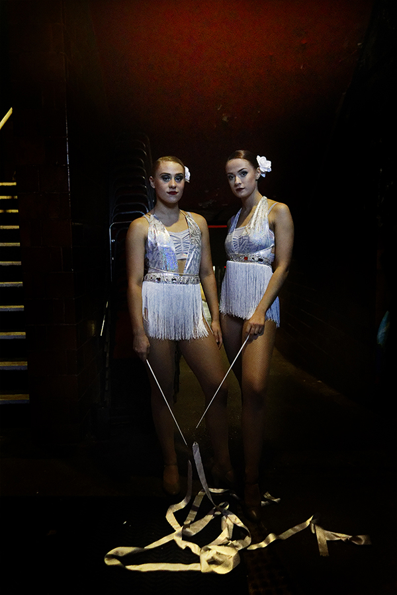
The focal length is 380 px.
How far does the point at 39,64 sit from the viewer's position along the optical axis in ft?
8.18

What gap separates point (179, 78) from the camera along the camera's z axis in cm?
333

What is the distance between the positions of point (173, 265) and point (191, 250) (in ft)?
0.45

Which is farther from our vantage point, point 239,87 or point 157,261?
point 239,87

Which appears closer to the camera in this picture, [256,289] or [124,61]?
[256,289]

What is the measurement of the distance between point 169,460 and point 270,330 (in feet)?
3.30

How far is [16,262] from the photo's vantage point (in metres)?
3.46

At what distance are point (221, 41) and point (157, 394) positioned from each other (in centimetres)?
282

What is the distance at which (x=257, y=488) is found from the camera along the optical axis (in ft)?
6.83

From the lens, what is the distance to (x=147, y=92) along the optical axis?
345 centimetres

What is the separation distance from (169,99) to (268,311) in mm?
2457

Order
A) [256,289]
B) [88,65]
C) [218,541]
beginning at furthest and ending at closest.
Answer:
[88,65], [256,289], [218,541]

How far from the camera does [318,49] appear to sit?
3.16m

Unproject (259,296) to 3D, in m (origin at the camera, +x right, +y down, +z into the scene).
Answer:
(0.35, -0.01, 2.15)

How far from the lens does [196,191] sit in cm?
457

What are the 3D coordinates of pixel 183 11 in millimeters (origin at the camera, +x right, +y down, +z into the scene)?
(-114, -2200, 2898)

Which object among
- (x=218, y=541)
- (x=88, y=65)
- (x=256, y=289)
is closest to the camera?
(x=218, y=541)

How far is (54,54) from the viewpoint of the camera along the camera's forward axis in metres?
2.47

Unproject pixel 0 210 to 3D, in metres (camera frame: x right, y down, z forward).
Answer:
(-2.04, -0.90, 3.89)

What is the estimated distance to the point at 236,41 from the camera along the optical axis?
3076mm

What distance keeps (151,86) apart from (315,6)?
1.46 m

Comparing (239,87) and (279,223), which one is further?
(239,87)

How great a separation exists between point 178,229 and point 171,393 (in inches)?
38.8
